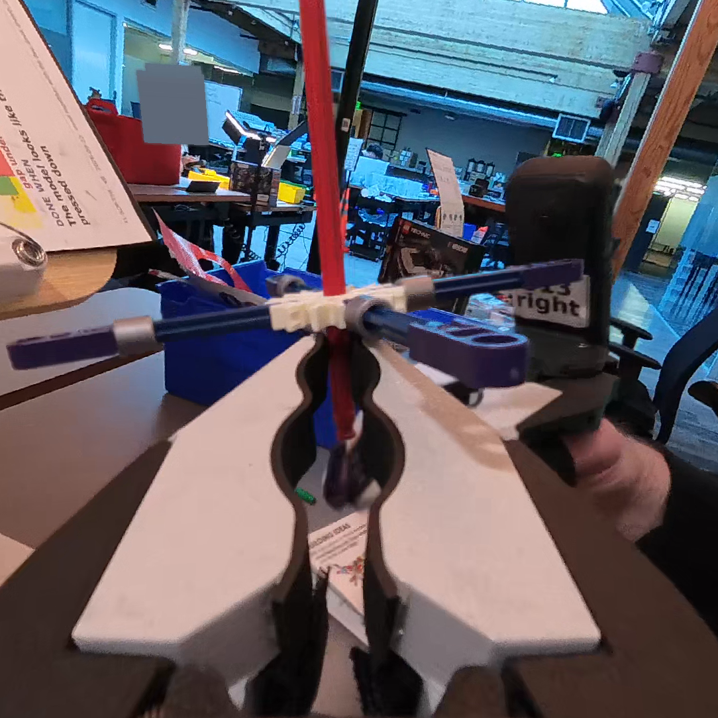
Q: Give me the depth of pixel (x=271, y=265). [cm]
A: Roughly 403.7 cm
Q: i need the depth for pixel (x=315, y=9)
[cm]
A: Roughly 11.9 cm
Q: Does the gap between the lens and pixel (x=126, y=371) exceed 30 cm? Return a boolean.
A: True
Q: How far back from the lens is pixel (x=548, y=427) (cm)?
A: Roughly 19.8 cm
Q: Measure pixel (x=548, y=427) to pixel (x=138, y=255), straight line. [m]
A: Roughly 2.923 m
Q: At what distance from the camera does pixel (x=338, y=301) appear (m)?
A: Roughly 0.130 m
